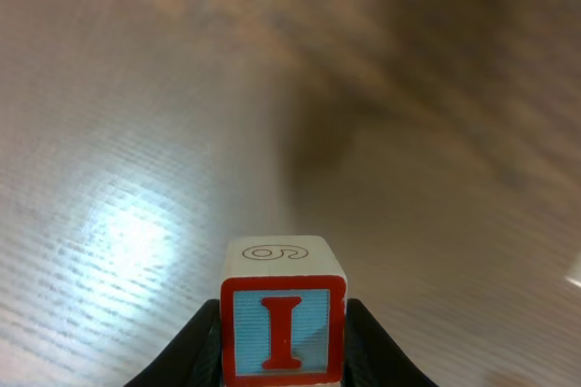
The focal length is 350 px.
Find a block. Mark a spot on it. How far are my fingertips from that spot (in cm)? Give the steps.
Where the fingertips would meet: at (276, 317), depth: about 9.5 cm
Block: at (283, 288), depth: about 8.0 cm
Ahead = object depth - fingertip depth = 8.0 - 9.5 = -1.5 cm
Right of the fingertips: about 0.2 cm
Down from the fingertips: about -1.2 cm
Straight-line distance = sqrt(ahead^2 + right^2 + down^2) = sqrt((-1.5)^2 + 0.2^2 + (-1.2)^2) = 1.9 cm
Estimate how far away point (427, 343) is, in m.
0.188
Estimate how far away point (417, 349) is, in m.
0.188
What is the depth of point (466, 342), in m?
0.189
